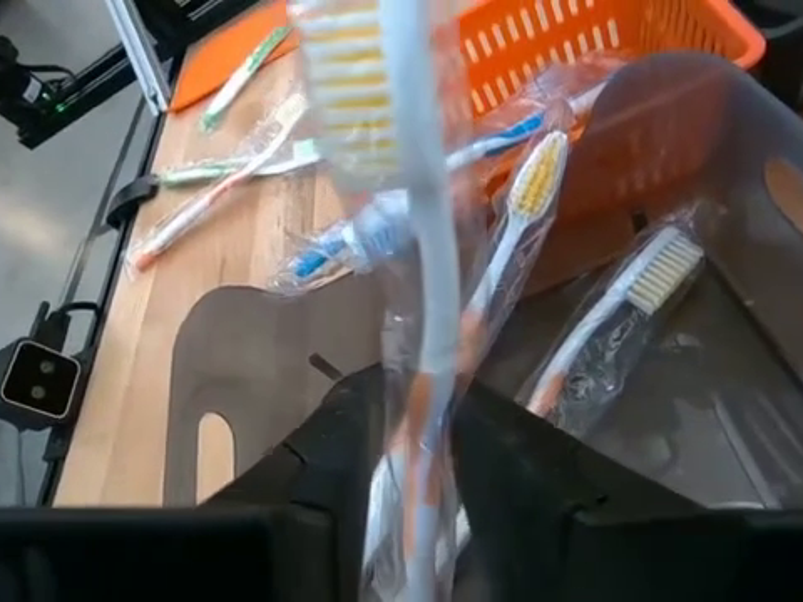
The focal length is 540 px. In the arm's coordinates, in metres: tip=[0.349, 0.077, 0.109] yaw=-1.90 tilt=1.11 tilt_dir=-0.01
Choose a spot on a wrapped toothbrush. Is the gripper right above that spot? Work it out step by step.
Wrapped toothbrush: pixel (434, 255)
Spot straight below the gripper: (553, 525)
Gap right in the image ≈ 0.018 m (as if seen from straight overhead; perspective puts the point's pixel left of the landing spot)
Gap up in the image ≈ 0.012 m
Image right, in the arm's axes = (cos(yaw), sin(yaw)) = (cos(-1.90), sin(-1.90)) = (-0.323, -0.946)
Image up, in the arm's axes = (-sin(yaw), cos(yaw)) = (0.946, -0.323)
Move = gap right × image right + gap up × image up = 0.018 × (-0.323, -0.946) + 0.012 × (0.946, -0.323) = (0.006, -0.021) m
New position = tip + move = (0.349, 0.077) + (0.006, -0.021) = (0.355, 0.056) m
Distance to move = √(0.006² + (-0.021)²) = 0.022 m
Lined up (within 0.02 m)? 0.022 ≥ 0.02, so no
